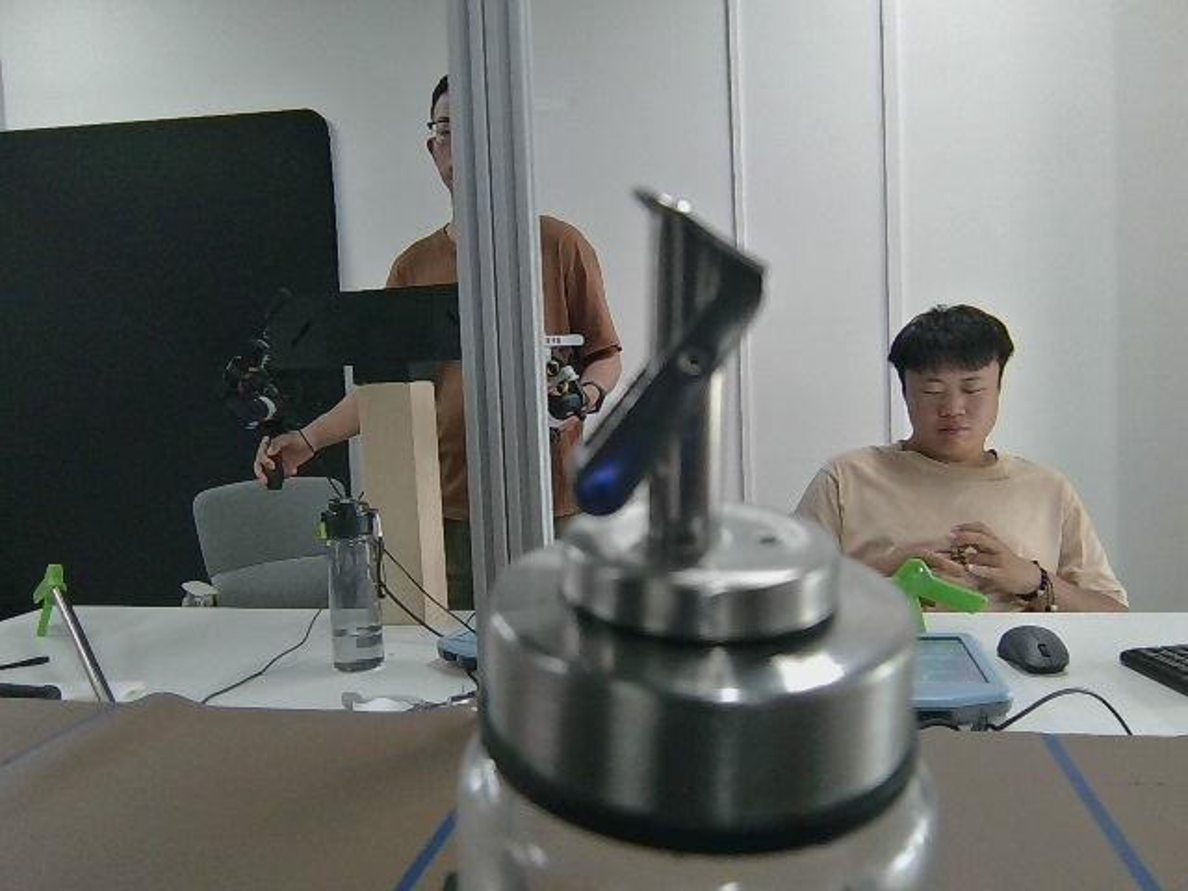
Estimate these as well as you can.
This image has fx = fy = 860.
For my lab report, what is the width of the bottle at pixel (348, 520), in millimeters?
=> 65 millimeters or so.
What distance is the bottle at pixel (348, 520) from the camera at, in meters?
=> Looks like 1.175 meters.
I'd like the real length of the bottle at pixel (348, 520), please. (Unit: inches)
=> Best guess, 9.3 inches.
